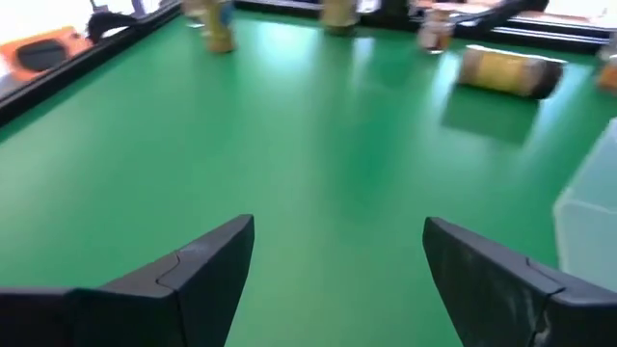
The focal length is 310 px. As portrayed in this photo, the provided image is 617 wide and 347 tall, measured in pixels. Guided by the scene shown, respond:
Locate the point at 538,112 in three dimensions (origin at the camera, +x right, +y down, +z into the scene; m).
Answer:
(0.260, -0.074, 0.355)

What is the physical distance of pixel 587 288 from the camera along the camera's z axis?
62mm

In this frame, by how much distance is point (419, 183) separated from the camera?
0.908 ft

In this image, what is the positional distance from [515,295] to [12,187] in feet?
1.197

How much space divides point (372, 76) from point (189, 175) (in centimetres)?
26.0

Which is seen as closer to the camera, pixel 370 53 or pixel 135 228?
pixel 135 228

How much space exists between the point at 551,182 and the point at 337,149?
196 millimetres

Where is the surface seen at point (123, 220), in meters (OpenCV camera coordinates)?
(-0.149, 0.035, 0.246)

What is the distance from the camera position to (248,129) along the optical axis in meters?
0.326

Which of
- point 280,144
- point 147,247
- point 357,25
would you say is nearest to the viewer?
point 147,247

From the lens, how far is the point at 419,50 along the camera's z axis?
0.457 m

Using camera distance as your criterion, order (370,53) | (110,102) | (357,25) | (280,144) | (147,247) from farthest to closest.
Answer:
(357,25), (370,53), (110,102), (280,144), (147,247)

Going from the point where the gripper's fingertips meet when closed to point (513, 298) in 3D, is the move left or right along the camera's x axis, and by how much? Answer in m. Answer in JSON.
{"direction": "right", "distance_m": 0.033}

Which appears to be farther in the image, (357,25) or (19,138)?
(357,25)

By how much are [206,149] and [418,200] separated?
0.202m

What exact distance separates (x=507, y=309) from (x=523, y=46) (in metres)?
0.540

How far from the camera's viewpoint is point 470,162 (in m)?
0.296

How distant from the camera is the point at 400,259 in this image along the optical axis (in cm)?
22.6

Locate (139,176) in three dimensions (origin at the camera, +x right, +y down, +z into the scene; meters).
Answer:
(-0.154, 0.000, 0.279)

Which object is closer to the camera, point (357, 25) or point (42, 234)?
point (42, 234)

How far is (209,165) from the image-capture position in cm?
29.0

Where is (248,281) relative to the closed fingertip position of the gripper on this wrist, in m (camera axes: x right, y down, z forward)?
(-0.053, 0.053, 0.103)

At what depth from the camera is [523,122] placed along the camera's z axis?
0.340 metres

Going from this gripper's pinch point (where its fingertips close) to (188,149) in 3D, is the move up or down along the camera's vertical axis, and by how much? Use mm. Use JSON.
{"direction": "up", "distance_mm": 45}

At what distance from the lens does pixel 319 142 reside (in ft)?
1.030

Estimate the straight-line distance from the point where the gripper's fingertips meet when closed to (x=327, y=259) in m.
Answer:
0.122

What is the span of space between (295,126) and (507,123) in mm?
231
